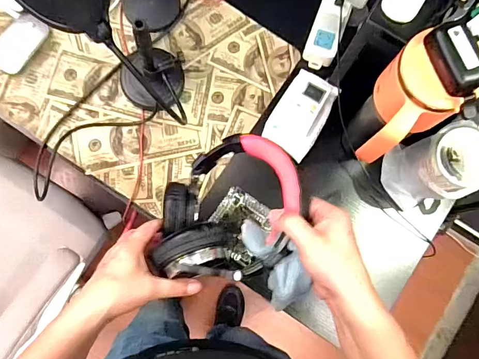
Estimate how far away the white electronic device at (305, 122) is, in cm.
63.5
